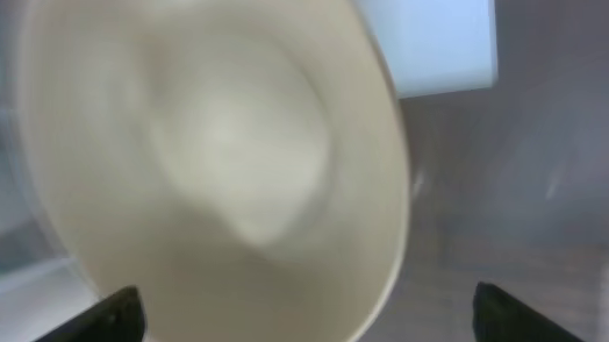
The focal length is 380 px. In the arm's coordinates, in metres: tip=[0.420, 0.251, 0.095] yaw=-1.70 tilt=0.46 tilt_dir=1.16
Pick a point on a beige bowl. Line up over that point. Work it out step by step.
Beige bowl: pixel (212, 158)
Where the gripper would land: (389, 185)
Offset right in the picture ~ -0.090 m
Offset up in the picture ~ 0.007 m
Picture right, in the arm's axes = (cos(yaw), sin(yaw)) = (cos(-1.70), sin(-1.70)) = (-0.129, -0.992)
Picture up, in the arm's axes = (-sin(yaw), cos(yaw)) = (0.992, -0.129)
Move = offset right * picture right + offset up * picture up = -0.090 * (-0.129, -0.992) + 0.007 * (0.992, -0.129) = (0.019, 0.088) m
Target = tip + move = (0.420, 0.251) + (0.019, 0.088) = (0.439, 0.339) m
Length of the move = sqrt(0.019**2 + 0.088**2) = 0.090 m
Lined up before the move (within 0.02 m)? 0.090 >= 0.02, so no
